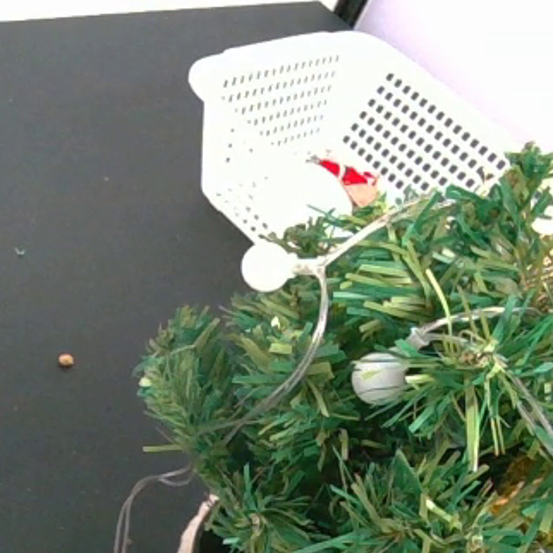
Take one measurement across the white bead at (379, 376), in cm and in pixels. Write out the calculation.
Actual size: about 1.5 cm
Opposite edges: (379, 352), (379, 404)
Size in the image = 404 - 352 = 52 px
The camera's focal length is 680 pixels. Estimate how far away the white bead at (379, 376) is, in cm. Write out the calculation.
Depth = focal length * actual size / size in the image = 680 * 1.5 / 52 = 19.6 cm
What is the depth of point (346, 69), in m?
0.63
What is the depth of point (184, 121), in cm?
64.0
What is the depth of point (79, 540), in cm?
37.4
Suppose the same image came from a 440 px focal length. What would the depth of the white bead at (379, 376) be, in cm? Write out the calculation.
Depth = focal length * actual size / size in the image = 440 * 1.5 / 52 = 12.7 cm
